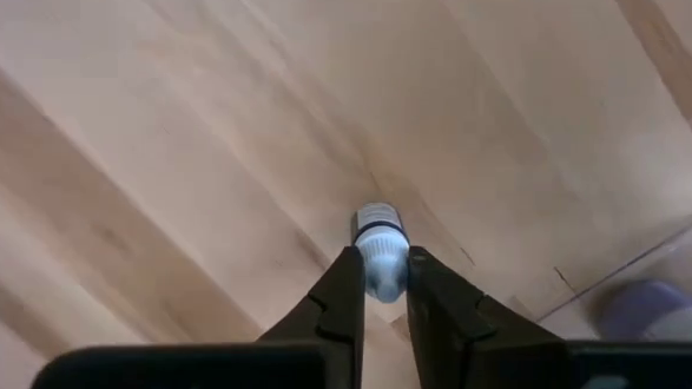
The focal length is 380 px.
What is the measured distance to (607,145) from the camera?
139mm

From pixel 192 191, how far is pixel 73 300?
0.249ft

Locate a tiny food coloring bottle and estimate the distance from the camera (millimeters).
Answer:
(379, 245), 107 millimeters

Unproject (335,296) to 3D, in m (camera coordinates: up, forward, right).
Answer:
(-0.020, 0.074, -0.002)

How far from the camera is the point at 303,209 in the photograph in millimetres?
150

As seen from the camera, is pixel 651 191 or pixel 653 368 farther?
pixel 651 191

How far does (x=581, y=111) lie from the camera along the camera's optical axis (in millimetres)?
136

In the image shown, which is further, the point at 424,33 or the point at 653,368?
the point at 424,33

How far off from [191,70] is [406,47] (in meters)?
0.077

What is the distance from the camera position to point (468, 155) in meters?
0.142

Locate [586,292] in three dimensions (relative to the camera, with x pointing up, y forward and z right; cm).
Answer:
(-4.0, 15.4, 9.9)

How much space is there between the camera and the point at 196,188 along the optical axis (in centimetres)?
14.9

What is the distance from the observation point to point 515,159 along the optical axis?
0.464 ft

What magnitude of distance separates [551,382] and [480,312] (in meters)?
0.027

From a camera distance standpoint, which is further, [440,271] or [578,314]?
[578,314]

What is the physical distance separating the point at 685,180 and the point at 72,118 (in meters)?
0.232

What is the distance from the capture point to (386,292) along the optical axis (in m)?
0.102

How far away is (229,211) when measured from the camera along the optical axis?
151mm
